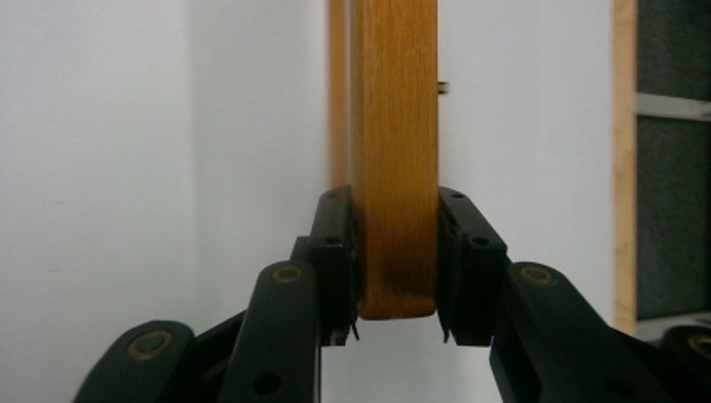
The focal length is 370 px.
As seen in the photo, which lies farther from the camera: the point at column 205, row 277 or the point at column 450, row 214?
The point at column 205, row 277
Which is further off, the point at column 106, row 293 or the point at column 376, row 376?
The point at column 376, row 376
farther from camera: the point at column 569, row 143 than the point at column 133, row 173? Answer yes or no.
Yes
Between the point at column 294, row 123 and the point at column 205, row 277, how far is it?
Approx. 9.4 centimetres
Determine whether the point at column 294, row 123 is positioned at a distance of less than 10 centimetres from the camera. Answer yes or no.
No
